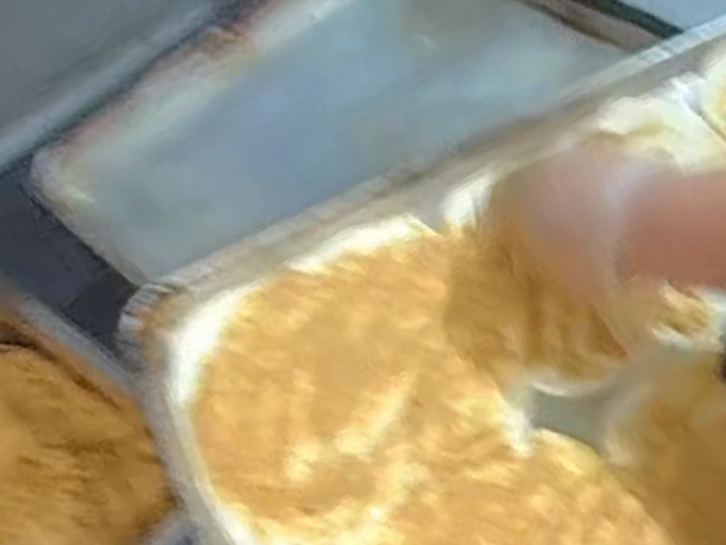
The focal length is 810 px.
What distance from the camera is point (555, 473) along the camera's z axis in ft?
1.345

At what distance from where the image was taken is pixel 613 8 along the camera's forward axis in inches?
25.33

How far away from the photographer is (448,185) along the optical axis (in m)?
0.536

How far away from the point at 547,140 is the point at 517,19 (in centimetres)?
17.8

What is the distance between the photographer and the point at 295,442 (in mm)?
457

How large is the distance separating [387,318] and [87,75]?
0.647 meters

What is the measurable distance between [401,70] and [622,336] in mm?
316

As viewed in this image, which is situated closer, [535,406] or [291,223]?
[535,406]

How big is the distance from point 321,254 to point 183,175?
0.572 feet

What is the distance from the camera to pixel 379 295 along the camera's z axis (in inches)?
19.95

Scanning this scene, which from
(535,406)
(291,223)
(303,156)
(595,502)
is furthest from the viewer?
(303,156)

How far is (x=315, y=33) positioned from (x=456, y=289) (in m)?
0.308

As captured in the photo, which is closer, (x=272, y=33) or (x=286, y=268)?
(x=286, y=268)

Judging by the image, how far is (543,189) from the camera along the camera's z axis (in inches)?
20.36

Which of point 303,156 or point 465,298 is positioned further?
point 303,156

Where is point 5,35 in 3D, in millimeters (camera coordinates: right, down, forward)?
(-355, -231, 942)

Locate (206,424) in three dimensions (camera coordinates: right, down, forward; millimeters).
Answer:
(-89, 90, 479)

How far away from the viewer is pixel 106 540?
1.993ft

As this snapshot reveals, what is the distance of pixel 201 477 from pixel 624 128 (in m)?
0.345

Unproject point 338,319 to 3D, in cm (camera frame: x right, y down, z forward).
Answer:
(-1.3, 3.1, 50.2)

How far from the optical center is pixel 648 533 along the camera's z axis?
38.1 cm

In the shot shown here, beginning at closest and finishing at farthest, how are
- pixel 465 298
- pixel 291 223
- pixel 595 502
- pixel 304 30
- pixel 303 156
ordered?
pixel 595 502 → pixel 465 298 → pixel 291 223 → pixel 303 156 → pixel 304 30

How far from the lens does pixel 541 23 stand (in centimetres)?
66.3
